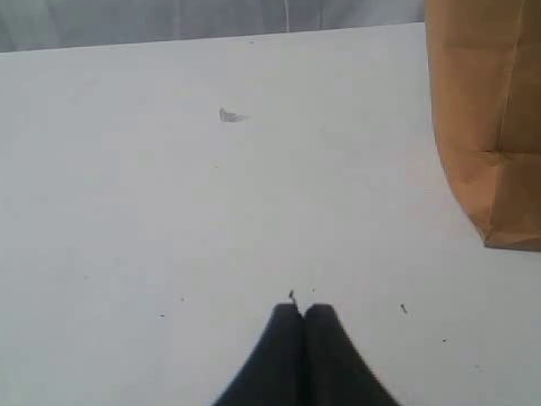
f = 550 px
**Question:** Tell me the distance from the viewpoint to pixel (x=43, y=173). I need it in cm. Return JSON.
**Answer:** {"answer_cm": 49.3}

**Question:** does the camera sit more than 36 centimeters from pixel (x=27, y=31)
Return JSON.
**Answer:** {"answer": true}

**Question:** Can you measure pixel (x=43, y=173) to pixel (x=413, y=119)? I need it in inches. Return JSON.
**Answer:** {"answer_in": 13.4}

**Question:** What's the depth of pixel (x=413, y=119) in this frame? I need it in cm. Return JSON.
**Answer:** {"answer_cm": 52.3}

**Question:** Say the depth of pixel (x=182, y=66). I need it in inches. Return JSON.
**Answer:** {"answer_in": 25.6}

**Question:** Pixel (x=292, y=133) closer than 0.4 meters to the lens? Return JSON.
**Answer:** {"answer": false}

